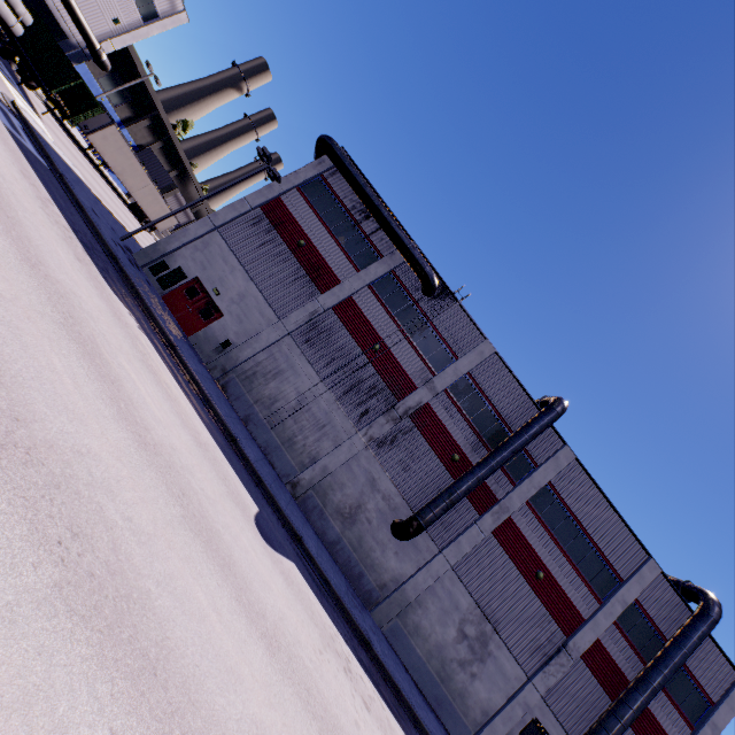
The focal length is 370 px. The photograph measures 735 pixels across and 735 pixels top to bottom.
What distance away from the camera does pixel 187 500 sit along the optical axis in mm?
8312

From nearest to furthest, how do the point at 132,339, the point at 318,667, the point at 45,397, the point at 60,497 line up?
the point at 60,497
the point at 45,397
the point at 318,667
the point at 132,339

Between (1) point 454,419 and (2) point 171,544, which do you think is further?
(1) point 454,419

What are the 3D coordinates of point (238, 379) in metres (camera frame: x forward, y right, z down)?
(20.98, -7.38, 0.69)

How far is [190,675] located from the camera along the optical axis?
495 centimetres

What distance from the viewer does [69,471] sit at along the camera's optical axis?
5293 mm

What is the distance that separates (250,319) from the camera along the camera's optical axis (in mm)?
21750

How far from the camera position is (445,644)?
64.3 feet

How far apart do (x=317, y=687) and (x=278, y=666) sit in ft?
6.01

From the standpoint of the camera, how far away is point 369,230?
23859mm

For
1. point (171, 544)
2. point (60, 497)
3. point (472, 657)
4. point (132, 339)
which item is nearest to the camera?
point (60, 497)

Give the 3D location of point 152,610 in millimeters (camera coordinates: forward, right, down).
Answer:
(5070, -2971, 3351)

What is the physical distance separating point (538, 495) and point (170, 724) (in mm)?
21937

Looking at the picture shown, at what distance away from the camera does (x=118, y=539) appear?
17.6 ft

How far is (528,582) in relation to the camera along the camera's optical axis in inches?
817

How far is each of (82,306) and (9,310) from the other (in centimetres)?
365

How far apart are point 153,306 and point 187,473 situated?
37.6ft

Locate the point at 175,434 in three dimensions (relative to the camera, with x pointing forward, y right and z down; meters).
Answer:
(10.20, -5.34, 1.86)

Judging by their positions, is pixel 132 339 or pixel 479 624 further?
pixel 479 624

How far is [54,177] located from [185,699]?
69.7 feet

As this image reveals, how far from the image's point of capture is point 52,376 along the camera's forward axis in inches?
253

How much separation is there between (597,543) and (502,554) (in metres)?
5.96

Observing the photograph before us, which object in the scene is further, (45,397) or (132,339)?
(132,339)
